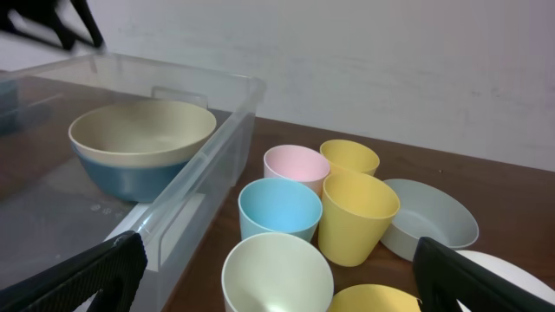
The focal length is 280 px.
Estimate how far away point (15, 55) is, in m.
0.669
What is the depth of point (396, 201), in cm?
27.8
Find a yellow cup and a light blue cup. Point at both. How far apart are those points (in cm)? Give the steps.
Yellow cup: at (359, 198), depth: about 32.2 cm
Light blue cup: at (280, 204), depth: about 29.5 cm
Difference in the image plane: about 9.1 cm
Depth difference = 32.2 - 29.5 = 2.7 cm
Straight-line distance = sqrt(difference in the image plane^2 + depth difference^2) = sqrt(9.1^2 + 2.7^2) = 9.5 cm
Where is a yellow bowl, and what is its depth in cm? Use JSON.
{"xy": [365, 298], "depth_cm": 23.0}
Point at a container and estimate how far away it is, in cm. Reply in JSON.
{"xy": [61, 216], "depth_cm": 31.2}
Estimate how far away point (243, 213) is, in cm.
23.7
